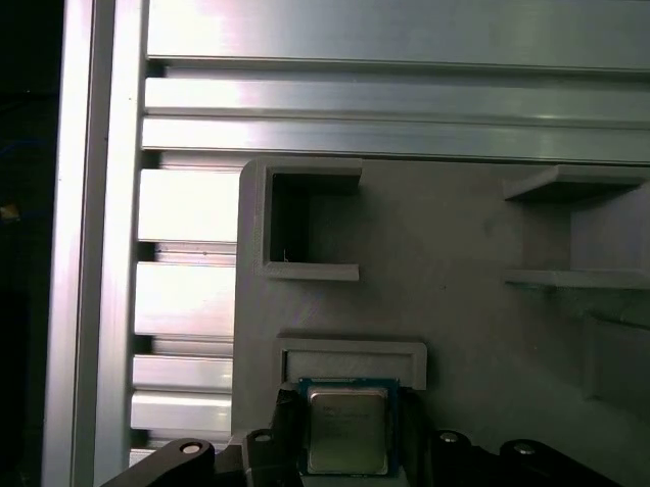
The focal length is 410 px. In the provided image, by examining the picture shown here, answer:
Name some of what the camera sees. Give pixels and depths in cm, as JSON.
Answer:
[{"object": "cpu", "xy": [347, 426], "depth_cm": 14.6}, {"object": "bright table slats", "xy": [356, 101], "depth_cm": 17.4}]

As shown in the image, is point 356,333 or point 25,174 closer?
point 356,333

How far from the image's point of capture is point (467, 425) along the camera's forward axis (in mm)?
161

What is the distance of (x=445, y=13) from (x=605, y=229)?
11.0cm

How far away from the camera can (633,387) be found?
13.8 centimetres

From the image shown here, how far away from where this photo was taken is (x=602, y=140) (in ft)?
0.56

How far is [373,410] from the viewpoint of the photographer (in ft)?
0.48

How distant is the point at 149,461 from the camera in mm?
95

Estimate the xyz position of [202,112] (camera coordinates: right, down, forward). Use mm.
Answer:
(-53, -57, 176)

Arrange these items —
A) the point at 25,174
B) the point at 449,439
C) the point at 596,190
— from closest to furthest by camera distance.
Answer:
the point at 449,439 < the point at 596,190 < the point at 25,174

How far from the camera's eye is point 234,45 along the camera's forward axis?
0.17 metres

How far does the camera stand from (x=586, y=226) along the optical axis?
151 millimetres

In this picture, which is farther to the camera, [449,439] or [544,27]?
[544,27]

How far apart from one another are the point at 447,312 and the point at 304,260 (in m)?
0.06

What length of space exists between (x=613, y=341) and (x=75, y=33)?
254 millimetres

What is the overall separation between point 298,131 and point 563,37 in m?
0.12

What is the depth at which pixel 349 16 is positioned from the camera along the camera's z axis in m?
0.17

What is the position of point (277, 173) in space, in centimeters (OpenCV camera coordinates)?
(-1.5, -2.3, 13.0)
